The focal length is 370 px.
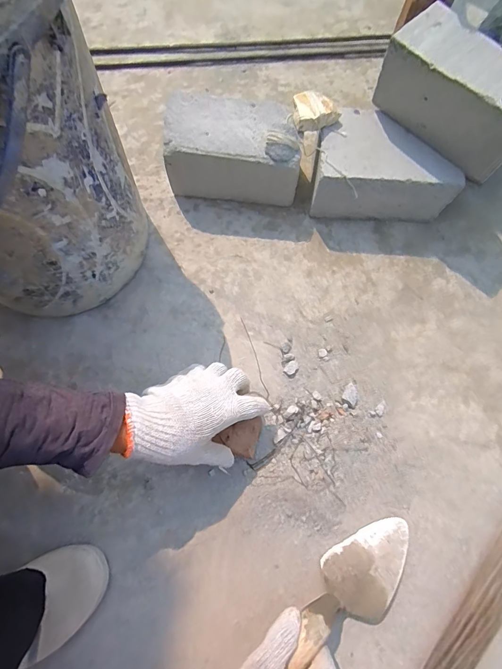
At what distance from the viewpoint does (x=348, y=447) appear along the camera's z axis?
0.490 meters

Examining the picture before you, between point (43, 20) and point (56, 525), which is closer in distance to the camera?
point (43, 20)

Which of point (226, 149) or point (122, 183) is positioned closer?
point (122, 183)

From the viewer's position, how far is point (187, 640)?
1.417ft

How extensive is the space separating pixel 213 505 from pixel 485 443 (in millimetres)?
379

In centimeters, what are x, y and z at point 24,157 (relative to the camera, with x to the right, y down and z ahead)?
(-18.4, -14.3, 29.7)

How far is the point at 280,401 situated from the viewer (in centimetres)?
51.1

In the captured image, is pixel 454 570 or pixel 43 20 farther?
pixel 454 570

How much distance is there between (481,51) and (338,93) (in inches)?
11.37

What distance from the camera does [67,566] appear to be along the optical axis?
16.66 inches

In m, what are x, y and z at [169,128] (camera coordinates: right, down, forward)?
(-0.113, -0.286, 0.509)

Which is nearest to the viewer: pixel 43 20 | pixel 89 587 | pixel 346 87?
pixel 43 20

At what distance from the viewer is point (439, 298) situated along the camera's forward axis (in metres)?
0.563

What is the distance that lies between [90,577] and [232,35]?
2.991 feet

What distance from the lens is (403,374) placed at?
0.529m

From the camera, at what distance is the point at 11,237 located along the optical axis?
0.353m

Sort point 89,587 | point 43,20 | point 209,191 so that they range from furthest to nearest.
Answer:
point 209,191
point 89,587
point 43,20

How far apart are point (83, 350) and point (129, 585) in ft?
1.016

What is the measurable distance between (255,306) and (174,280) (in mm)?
133

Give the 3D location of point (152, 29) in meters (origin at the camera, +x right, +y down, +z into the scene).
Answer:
(-0.192, -0.592, 0.711)

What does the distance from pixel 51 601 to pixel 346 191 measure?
62.9 centimetres

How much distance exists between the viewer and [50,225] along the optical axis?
368 millimetres

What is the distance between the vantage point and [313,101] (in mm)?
507
